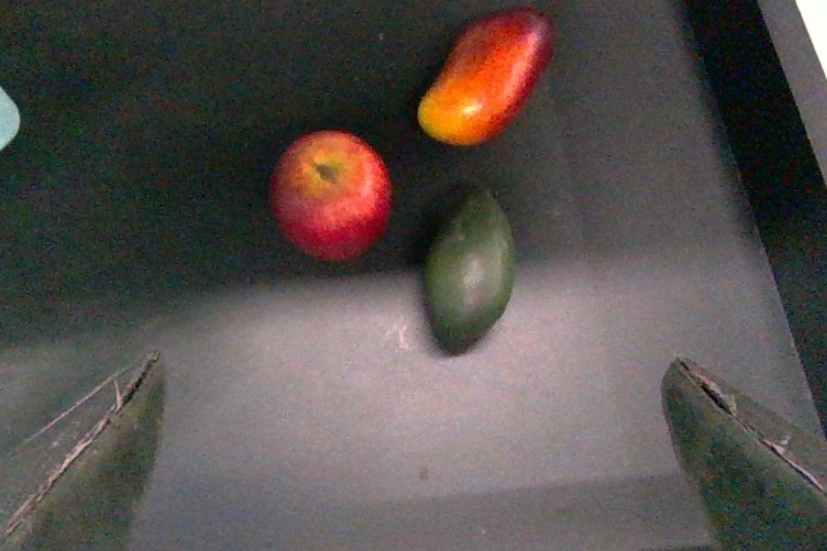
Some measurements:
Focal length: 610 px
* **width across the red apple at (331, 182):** 0.074 m
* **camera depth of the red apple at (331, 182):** 0.360 m
